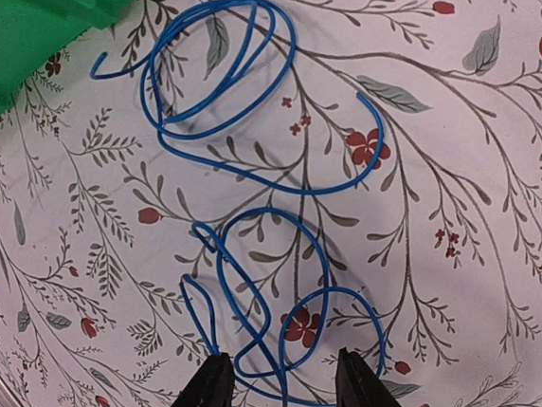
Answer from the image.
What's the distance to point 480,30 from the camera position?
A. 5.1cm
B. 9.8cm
B
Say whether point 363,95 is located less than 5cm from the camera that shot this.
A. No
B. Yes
A
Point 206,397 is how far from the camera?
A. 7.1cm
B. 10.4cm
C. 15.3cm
A
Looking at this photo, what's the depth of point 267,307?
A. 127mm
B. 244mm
A
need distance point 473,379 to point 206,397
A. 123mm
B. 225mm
A
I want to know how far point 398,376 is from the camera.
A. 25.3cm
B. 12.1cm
B
